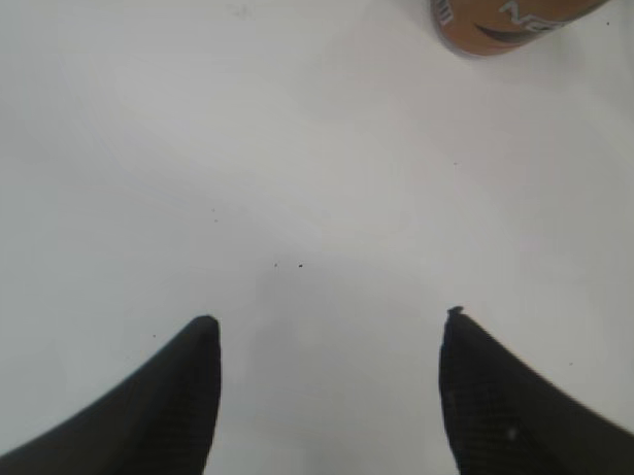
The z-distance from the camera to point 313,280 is 26.3 centimeters.
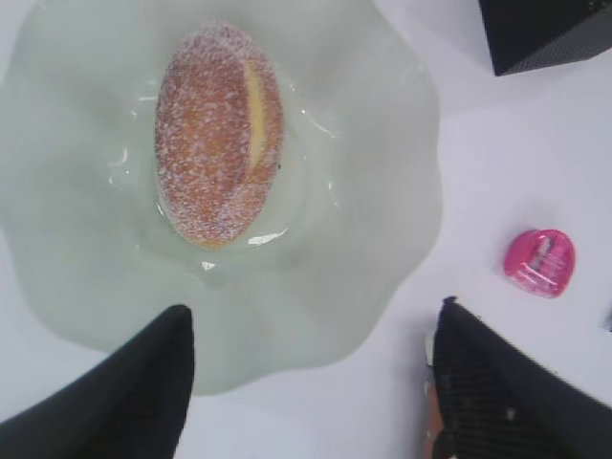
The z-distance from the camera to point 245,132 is 20.5 centimeters.
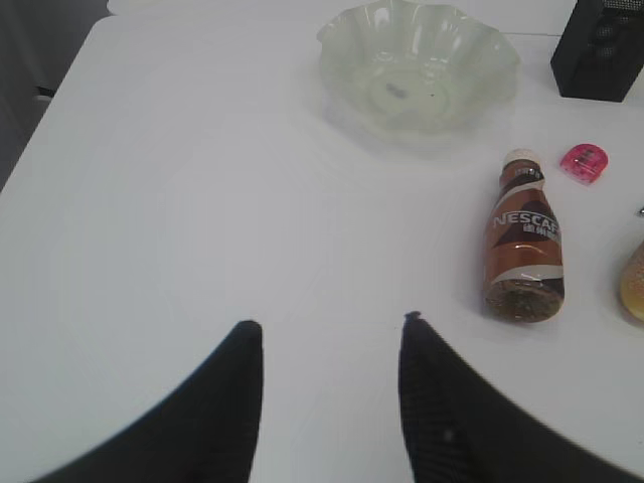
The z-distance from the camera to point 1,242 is 41.9 centimeters.
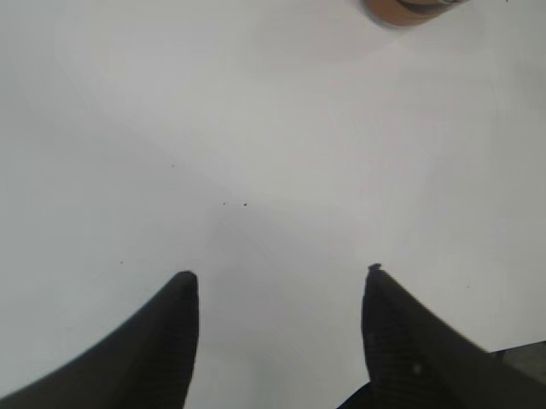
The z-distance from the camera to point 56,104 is 22.9 centimeters.
